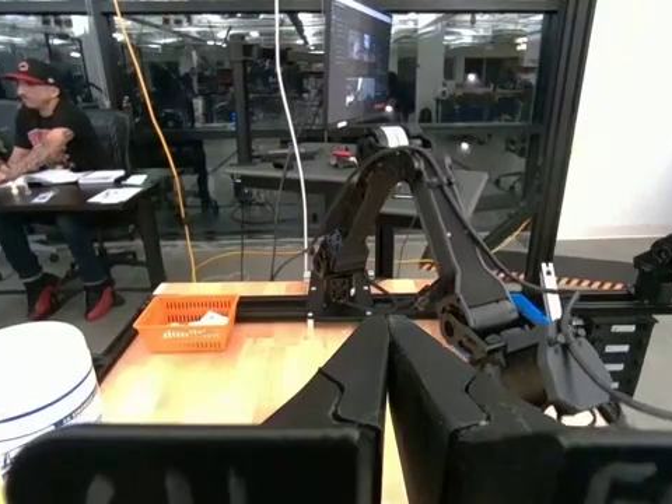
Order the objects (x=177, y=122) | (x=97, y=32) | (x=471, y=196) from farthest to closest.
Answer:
(x=177, y=122)
(x=97, y=32)
(x=471, y=196)

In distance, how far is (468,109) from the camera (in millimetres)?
3373

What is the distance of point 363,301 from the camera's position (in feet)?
2.785

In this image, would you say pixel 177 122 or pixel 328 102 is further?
pixel 177 122

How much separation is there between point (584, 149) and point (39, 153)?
325.4cm

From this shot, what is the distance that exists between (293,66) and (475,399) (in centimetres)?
292.6

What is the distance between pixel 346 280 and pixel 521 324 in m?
0.407

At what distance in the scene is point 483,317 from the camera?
0.444m

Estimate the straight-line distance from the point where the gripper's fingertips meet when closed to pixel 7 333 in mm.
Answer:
455

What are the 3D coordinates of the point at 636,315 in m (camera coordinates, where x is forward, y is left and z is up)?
(0.810, -0.550, -0.117)

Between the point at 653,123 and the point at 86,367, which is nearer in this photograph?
the point at 86,367

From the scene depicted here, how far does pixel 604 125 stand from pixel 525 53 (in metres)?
0.756

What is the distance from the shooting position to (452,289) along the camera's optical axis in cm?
46.9

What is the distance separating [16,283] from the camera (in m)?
3.003

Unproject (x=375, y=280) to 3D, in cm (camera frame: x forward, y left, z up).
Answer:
(98.8, -8.7, -6.2)

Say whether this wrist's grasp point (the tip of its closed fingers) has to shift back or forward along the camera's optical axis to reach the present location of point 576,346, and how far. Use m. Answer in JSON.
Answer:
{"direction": "forward", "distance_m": 0.270}

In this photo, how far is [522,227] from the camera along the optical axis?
794mm

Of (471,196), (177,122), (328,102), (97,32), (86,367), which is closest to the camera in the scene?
(86,367)

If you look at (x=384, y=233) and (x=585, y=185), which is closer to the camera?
(x=384, y=233)

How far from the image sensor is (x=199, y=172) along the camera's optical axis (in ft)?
11.126

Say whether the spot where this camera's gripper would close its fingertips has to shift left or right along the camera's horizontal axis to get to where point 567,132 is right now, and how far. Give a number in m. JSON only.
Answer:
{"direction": "right", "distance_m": 0.348}

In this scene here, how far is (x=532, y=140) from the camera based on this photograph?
3.428m

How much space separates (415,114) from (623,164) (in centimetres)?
150.3

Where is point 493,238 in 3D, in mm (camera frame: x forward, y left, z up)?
(794, -278, 23)

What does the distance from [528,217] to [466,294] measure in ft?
1.211

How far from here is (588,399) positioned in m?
0.366

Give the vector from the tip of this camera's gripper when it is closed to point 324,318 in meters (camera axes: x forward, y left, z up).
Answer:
(0.715, 0.034, -0.100)
